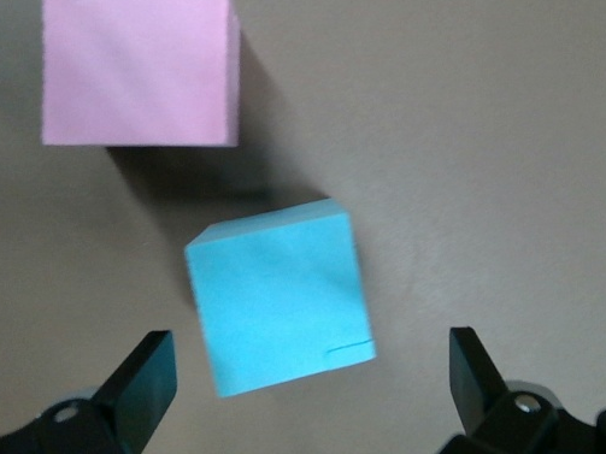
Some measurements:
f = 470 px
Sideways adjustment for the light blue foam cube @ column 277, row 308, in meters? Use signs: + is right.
-0.014
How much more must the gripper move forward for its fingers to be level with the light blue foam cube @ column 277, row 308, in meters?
0.013
